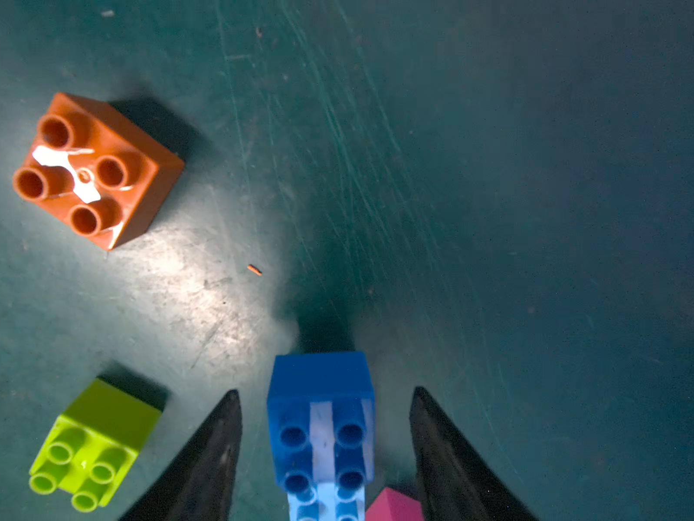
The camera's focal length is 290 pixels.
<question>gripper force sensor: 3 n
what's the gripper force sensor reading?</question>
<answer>3 n</answer>
<question>How much distance lies between the light-blue brick at [327, 500] and the point at [495, 357], point to point, in centimetres? No need to be exact.</question>
<answer>Estimated: 9 centimetres.</answer>
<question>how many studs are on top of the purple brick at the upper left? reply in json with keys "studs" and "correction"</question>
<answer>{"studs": 4, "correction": "the brick at the upper left is orange, not purple"}</answer>
<question>What's the spatial distance between the point at [84, 390] and the blue brick at [317, 433], in centimetres? No need to be exact.</question>
<answer>It's about 10 centimetres.</answer>
<question>Which one is more distant from the lens: the point at [345, 313] or the orange brick at [93, 172]?</question>
<answer>I think the point at [345, 313].</answer>
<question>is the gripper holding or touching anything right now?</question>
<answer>it doesn't look like it's holding anything, though its two black fingers are on either side of a dark blue brick.</answer>
<question>the depth at the light-blue brick at [327, 500], in centimetres? No need to be exact.</question>
<answer>About 10 centimetres.</answer>
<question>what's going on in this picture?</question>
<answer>a gripper with two black fingers is over a scratched dark teal surface with a few colorful toy building bricks on it.</answer>
